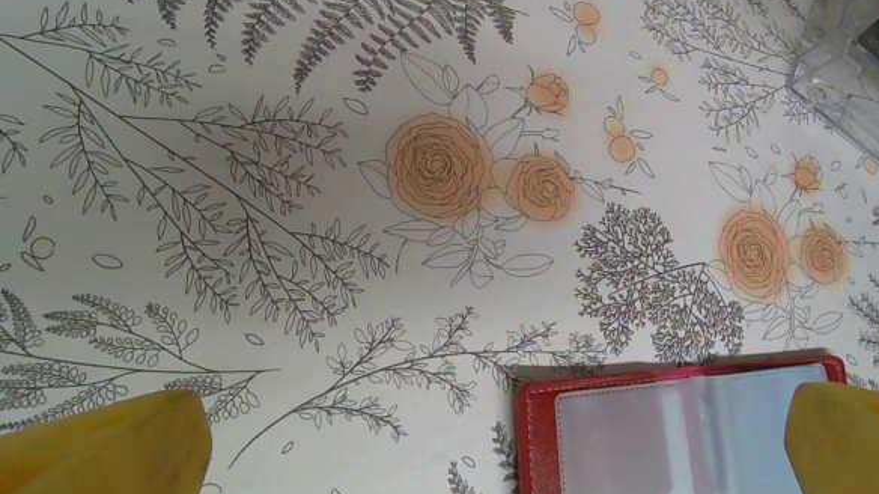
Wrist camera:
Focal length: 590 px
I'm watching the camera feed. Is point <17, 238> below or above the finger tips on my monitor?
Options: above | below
above

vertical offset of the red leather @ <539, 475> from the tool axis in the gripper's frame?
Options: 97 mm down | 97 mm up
97 mm down

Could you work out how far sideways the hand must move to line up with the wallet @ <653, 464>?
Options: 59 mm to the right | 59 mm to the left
59 mm to the right

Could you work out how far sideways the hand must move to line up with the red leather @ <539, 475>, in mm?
16 mm to the right

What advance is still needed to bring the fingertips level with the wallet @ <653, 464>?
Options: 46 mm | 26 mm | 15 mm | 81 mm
81 mm

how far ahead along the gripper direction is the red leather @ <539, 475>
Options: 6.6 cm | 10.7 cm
6.6 cm

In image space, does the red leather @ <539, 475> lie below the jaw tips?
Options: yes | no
yes

